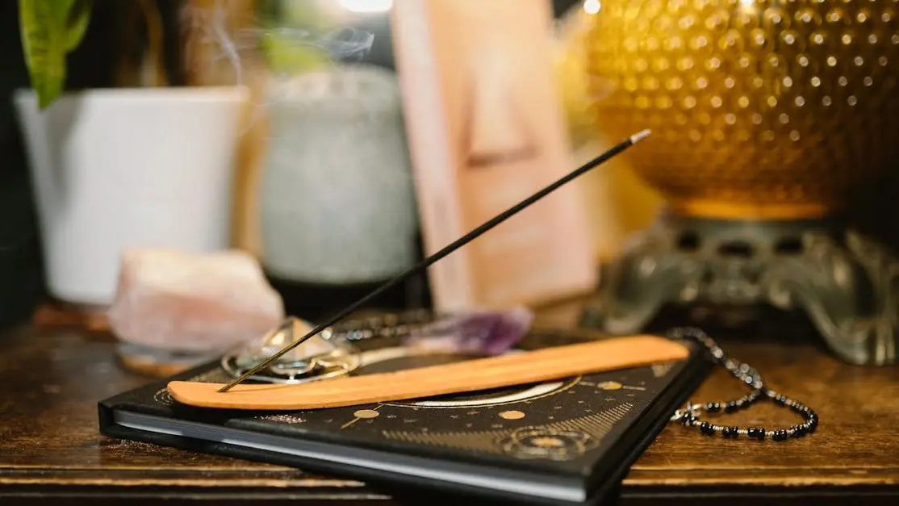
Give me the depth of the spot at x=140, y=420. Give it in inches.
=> 21.1 in
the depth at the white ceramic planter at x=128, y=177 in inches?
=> 28.5 in
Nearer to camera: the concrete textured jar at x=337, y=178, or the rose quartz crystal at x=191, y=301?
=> the rose quartz crystal
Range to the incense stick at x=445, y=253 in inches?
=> 21.8 in
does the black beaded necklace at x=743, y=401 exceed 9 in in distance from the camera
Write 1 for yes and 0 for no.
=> 1
